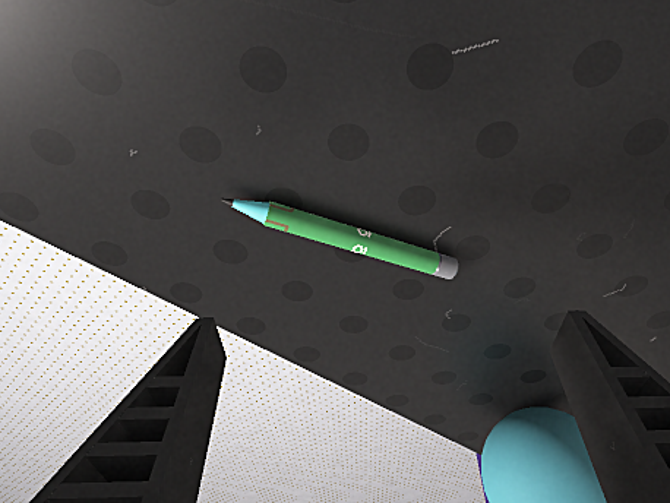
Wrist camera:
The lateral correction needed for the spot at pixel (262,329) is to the left.
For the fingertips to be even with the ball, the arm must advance 22 millimeters.
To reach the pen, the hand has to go left.
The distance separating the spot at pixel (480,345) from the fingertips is 119 millimeters.
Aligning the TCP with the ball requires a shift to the right.
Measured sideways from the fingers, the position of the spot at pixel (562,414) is 102 millimeters to the right.
